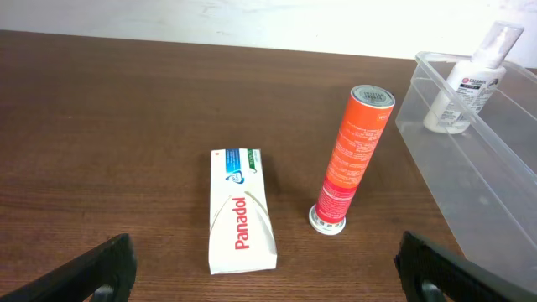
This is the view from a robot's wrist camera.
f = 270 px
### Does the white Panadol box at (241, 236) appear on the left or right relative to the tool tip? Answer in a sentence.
From the hand's current position, the white Panadol box at (241, 236) is to the left.

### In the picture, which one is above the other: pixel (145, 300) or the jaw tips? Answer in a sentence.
The jaw tips appear above pixel (145, 300) in the picture.

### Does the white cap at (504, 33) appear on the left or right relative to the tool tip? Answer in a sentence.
From the hand's current position, the white cap at (504, 33) is to the right.

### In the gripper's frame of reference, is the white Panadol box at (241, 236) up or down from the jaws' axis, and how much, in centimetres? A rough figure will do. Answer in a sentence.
The TCP, moving up or down in the gripper's frame to center on the white Panadol box at (241, 236), needs to go 8 cm down.

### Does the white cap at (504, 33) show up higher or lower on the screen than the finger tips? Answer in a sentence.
In the shot, the white cap at (504, 33) appears higher than the finger tips.

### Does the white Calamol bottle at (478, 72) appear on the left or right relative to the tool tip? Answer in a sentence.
From the hand's current position, the white Calamol bottle at (478, 72) is to the right.

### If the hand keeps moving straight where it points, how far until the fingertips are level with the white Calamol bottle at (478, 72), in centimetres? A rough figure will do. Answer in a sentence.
The approach depth from the fingertips to the white Calamol bottle at (478, 72) is about 26 cm.

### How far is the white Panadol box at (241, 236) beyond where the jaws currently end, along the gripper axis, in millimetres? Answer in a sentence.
The remaining forward travel before the fingers are even with the white Panadol box at (241, 236) is 90 mm.

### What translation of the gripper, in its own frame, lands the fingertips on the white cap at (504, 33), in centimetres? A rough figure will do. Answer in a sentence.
In the end effector's own frame, reaching the white cap at (504, 33) takes a move of 26 cm right, 6 cm up and 25 cm forward.

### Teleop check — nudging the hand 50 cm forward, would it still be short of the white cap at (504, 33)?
no

